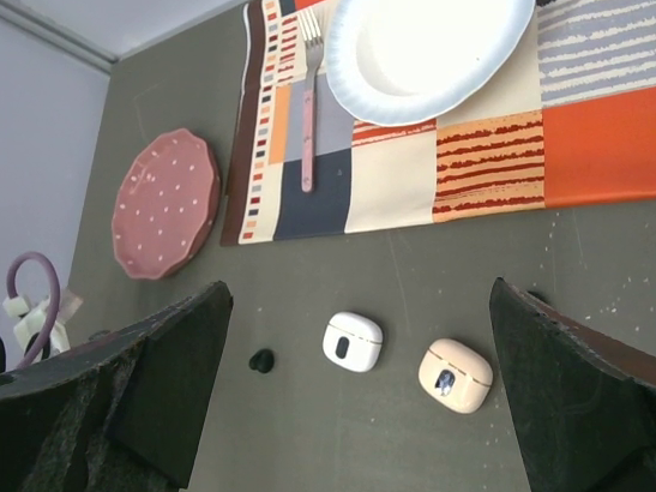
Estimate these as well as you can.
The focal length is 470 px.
width of the charging case seen at <351, 337>?
5 centimeters

